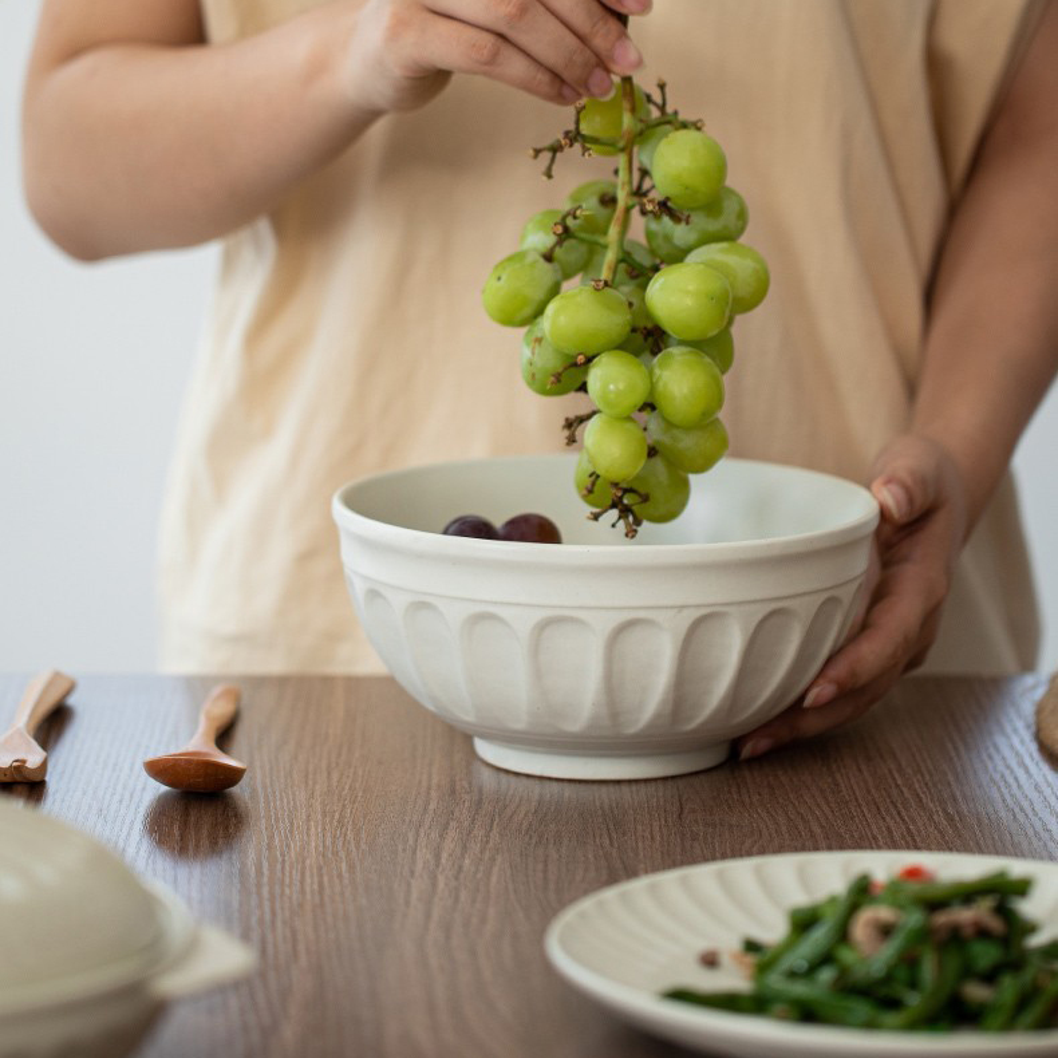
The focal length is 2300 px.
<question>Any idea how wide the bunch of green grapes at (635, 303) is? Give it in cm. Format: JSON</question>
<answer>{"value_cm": 11.2}</answer>
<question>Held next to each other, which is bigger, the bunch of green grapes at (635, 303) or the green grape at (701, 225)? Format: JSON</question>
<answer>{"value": "bunch of green grapes"}</answer>
